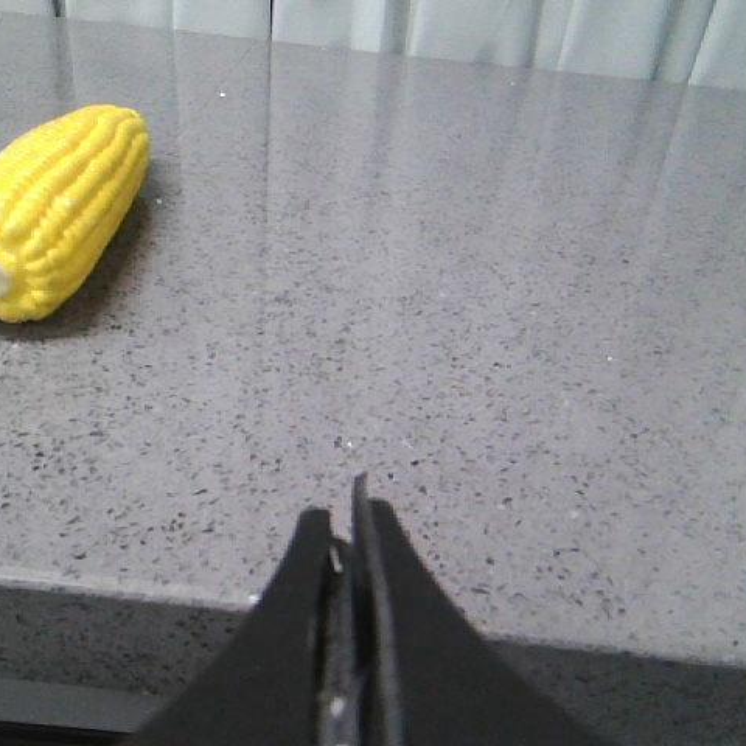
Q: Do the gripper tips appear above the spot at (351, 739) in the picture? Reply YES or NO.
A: YES.
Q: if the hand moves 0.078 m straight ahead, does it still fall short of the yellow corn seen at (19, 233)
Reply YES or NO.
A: YES.
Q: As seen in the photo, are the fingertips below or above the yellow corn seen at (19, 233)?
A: Below.
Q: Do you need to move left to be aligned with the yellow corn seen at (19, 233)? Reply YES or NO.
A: YES.
